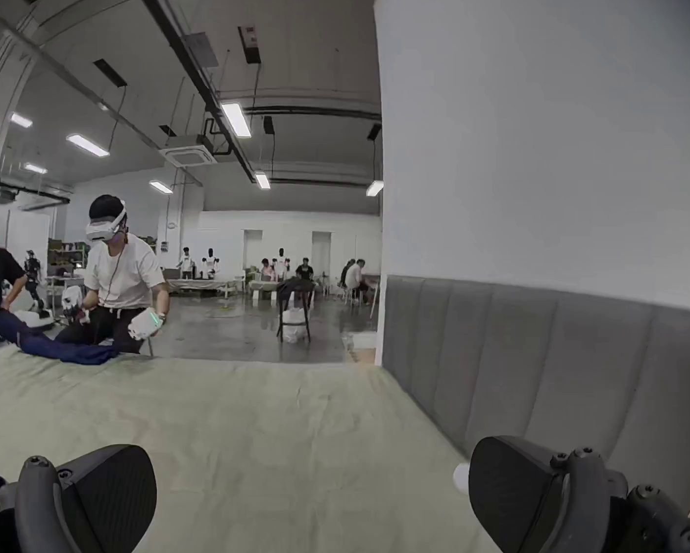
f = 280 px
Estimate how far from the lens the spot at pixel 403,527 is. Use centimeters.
Looks like 31.2 centimeters.

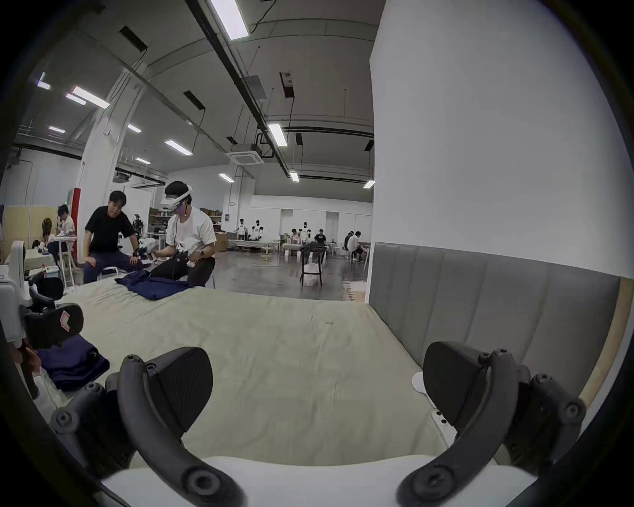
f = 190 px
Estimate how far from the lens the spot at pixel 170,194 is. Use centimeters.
Looks like 111.2 centimeters.

